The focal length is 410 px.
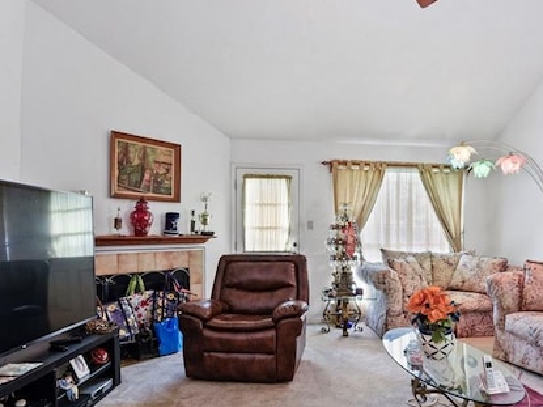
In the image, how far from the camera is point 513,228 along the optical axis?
477cm

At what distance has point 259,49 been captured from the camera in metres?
3.94

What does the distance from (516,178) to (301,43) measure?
3132mm

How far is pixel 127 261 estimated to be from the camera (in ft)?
13.2

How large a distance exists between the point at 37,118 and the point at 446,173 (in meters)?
4.61

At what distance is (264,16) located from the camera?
3.59 metres

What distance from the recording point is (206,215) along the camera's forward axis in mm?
4797

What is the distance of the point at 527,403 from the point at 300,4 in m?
3.37

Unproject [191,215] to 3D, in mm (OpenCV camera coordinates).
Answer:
(-881, 148, 4783)

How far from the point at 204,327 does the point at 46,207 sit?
1.38 metres

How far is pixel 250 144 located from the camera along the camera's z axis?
5454 mm

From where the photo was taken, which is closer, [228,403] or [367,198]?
[228,403]

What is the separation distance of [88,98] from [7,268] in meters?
2.07

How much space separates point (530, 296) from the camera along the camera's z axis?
3246mm

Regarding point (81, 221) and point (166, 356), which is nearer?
point (81, 221)

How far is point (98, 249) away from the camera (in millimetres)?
3828

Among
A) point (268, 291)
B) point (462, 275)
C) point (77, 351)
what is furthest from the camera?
point (462, 275)

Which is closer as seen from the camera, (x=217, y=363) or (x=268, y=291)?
(x=217, y=363)

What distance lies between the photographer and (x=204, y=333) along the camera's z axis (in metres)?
3.19

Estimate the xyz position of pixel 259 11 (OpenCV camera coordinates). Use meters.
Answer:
(-0.08, -1.60, 3.54)

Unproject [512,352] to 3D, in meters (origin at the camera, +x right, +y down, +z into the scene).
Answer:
(2.05, 1.27, 3.14)

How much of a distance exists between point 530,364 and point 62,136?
4.32m

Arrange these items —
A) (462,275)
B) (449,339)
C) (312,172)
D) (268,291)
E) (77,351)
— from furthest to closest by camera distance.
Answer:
(312,172) > (462,275) > (268,291) > (77,351) > (449,339)
